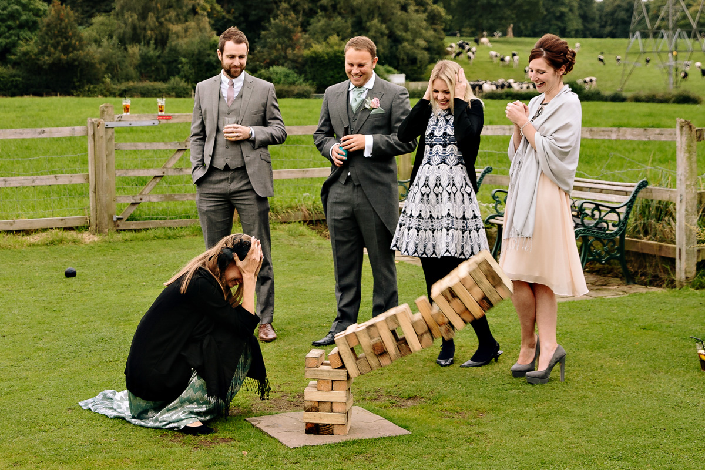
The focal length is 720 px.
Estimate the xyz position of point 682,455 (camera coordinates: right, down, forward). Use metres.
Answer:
(1.58, 1.05, 3.46)

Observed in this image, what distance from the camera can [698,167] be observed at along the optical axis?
15.0m

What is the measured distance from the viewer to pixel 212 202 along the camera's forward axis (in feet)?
18.7

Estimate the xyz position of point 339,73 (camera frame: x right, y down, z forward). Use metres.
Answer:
(-0.78, -10.02, 44.91)

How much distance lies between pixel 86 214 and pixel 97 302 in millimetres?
4078

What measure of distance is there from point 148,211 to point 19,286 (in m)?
3.46

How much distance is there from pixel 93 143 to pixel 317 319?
4.89m

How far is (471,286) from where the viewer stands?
3.76 meters

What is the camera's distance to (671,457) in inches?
135

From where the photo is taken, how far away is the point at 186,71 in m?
43.7

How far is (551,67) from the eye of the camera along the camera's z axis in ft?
14.2

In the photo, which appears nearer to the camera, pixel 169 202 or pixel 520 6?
pixel 169 202

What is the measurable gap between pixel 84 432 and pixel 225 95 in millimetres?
2910

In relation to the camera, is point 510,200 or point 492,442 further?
point 510,200

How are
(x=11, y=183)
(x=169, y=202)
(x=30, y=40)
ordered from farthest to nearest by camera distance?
(x=30, y=40) → (x=169, y=202) → (x=11, y=183)

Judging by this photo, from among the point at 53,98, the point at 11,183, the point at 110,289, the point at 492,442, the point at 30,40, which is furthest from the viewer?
the point at 30,40

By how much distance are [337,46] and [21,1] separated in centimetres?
2020

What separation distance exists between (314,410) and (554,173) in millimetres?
2009

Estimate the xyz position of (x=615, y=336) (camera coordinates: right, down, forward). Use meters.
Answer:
(2.01, 0.77, 5.52)

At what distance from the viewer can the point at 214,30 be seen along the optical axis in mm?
56094

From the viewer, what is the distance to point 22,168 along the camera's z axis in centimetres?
1416

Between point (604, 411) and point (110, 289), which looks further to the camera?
point (110, 289)

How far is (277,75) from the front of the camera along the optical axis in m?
44.2
